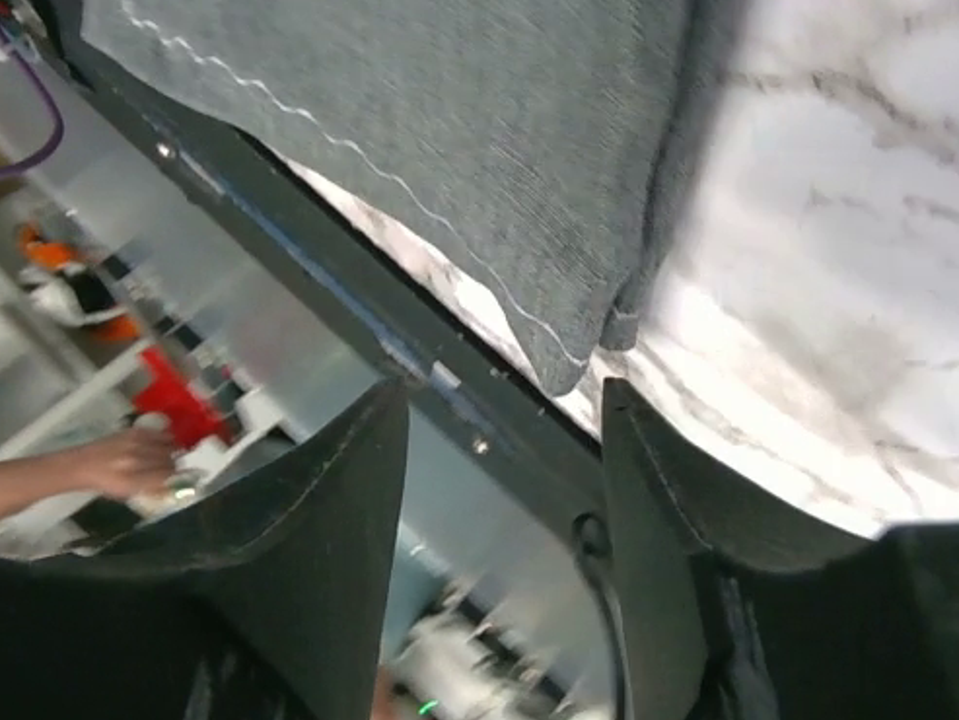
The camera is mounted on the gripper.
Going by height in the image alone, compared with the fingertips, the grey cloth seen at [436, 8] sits higher.
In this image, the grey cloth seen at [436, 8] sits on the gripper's left.
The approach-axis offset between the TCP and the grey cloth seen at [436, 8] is 0.09 m.
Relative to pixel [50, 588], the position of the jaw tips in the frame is higher.
